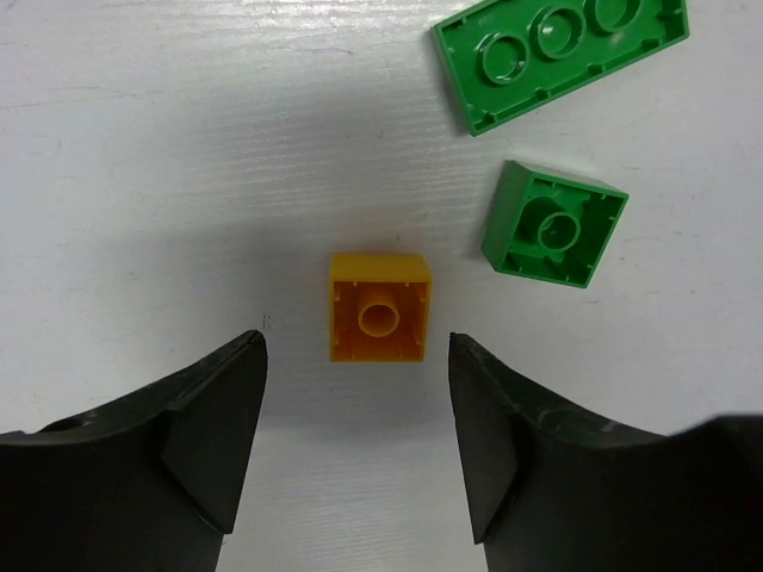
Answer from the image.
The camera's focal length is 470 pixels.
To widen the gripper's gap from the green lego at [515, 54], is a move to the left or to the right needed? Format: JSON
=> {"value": "left"}
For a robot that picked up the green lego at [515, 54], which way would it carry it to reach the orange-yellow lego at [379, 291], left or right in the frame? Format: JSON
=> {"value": "left"}
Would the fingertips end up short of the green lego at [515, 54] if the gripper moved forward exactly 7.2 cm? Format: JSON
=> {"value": false}
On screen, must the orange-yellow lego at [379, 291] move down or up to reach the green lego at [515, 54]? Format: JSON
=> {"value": "up"}
